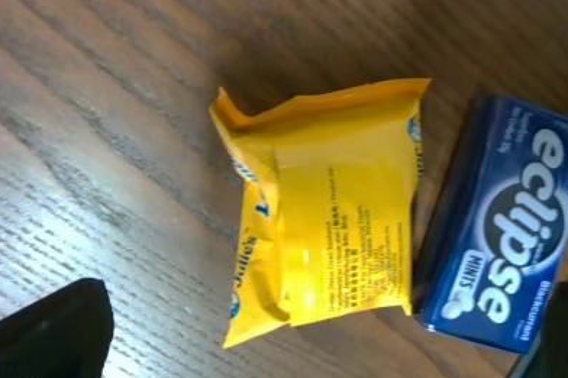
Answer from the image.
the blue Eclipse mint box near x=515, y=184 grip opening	41 mm
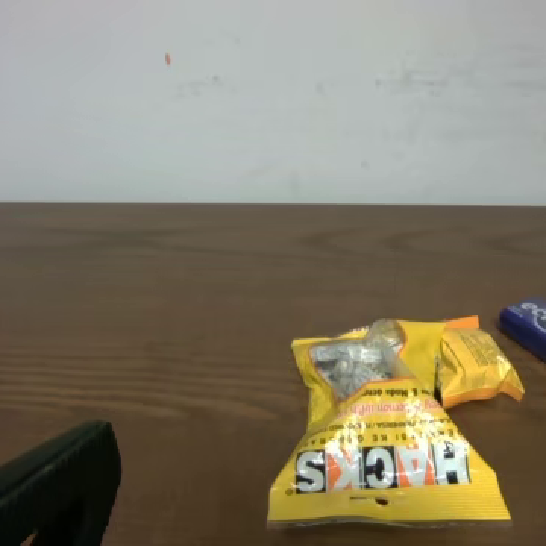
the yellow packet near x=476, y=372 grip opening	47 mm
